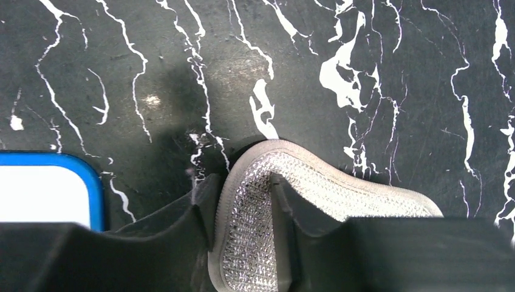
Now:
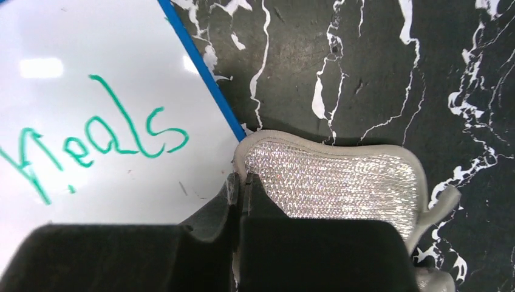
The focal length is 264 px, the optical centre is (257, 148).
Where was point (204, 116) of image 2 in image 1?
out of view
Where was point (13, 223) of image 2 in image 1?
out of view
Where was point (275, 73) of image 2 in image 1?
hidden
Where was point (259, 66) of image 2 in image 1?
hidden
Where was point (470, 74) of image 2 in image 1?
[360, 165]
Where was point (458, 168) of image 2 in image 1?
hidden
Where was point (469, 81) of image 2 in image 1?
[361, 172]
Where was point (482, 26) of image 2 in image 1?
[353, 121]
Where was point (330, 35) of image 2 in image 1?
hidden
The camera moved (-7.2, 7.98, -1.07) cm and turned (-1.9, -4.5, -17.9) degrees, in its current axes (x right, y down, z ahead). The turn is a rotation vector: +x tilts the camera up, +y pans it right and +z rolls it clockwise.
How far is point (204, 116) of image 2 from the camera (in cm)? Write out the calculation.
Match in image 1: out of view, so can't triangulate
Depth by eye ≈ 17.1 cm
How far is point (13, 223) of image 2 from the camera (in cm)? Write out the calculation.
Match in image 1: out of view, so can't triangulate
Depth by eye ≈ 17.5 cm
